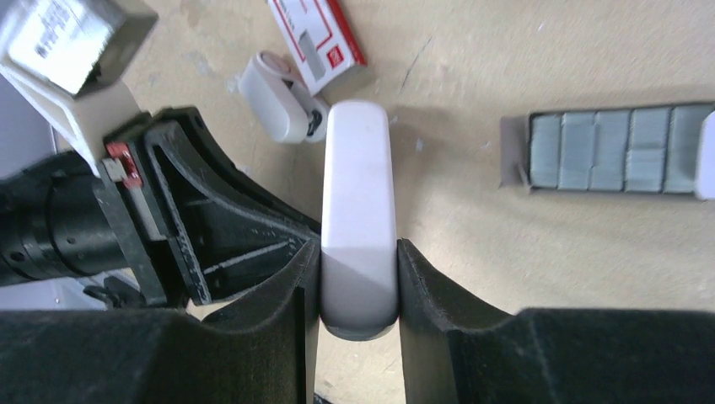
how far the box located at (326, 52) from gripper fingers Answer: 12.2 centimetres.
